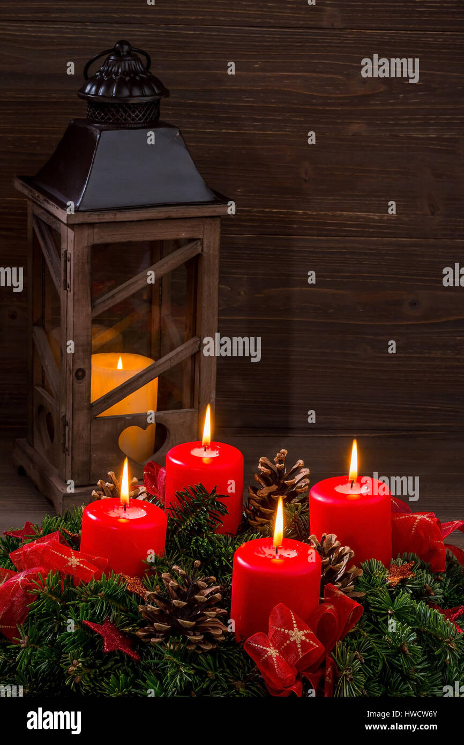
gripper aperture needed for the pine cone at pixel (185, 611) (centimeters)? 6.1cm
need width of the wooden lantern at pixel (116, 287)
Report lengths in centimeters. 19.8cm
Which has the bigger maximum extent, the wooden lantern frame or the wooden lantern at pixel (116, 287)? The wooden lantern
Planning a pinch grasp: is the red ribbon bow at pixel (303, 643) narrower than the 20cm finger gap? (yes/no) Yes
